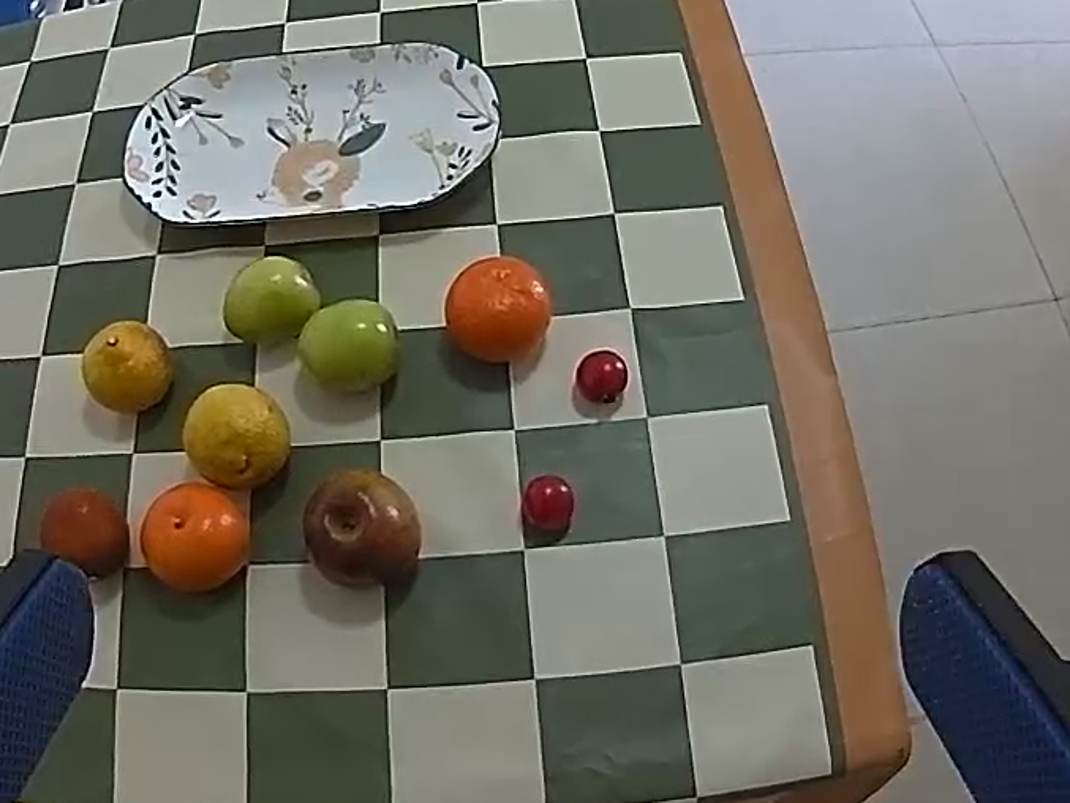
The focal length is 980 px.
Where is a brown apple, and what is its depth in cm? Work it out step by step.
Pixel: (357, 520)
Edges: (302, 527), (421, 527)
Apparent size = 421 - 302 = 119 px
Real size ≈ 6.3 cm
Distance from the camera = focal length * real size / apparent size = 980 * 6.3 / 119 = 51.9 cm
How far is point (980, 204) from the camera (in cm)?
152.0
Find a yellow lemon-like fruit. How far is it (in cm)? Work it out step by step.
Pixel: (234, 435)
Edges: (182, 437), (290, 437)
Apparent size = 290 - 182 = 108 px
Real size ≈ 6.2 cm
Distance from the camera = focal length * real size / apparent size = 980 * 6.2 / 108 = 56.3 cm
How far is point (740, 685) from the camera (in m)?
0.481
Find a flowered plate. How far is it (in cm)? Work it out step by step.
Pixel: (340, 128)
Edges: (125, 152), (496, 116)
Apparent size = sqrt((496 - 125)^2 + (152 - 116)^2) = 373 px
Real size ≈ 27.5 cm
Distance from the camera = focal length * real size / apparent size = 980 * 27.5 / 373 = 72.3 cm
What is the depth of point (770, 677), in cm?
48.2
